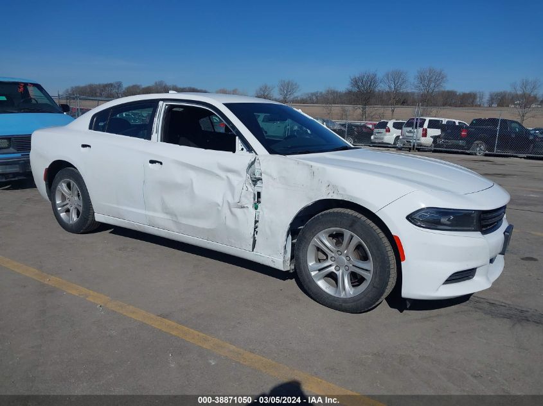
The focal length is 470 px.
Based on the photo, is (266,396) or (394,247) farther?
(394,247)

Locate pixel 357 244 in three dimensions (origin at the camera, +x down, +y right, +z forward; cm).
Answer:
(31, 65, 354)

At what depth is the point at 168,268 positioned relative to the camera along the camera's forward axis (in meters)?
4.60

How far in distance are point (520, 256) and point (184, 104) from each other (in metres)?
3.99

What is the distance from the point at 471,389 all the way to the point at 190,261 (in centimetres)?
292

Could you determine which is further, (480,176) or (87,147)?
(87,147)

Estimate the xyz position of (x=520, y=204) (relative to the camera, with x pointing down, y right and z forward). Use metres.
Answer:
(0.02, 4.41, 8.30)

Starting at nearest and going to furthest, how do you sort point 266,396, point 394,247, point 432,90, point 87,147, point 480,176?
1. point 266,396
2. point 394,247
3. point 480,176
4. point 87,147
5. point 432,90

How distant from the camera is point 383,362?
9.91 ft

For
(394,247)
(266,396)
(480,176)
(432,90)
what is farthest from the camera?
(432,90)

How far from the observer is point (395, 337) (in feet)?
11.0

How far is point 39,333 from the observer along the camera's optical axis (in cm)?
330

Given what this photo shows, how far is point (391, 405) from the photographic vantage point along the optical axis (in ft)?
8.50

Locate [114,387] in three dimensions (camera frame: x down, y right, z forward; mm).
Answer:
(1066, -907, 2697)

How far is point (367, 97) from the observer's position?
1838 inches

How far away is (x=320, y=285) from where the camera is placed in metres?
3.76

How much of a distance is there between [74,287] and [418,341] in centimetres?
290

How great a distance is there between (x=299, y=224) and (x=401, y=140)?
2034 centimetres

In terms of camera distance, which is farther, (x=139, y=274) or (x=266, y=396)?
(x=139, y=274)

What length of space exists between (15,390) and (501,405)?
273 centimetres

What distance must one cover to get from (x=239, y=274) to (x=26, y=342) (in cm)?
190

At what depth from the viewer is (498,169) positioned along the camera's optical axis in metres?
14.8

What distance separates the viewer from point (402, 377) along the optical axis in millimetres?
2844
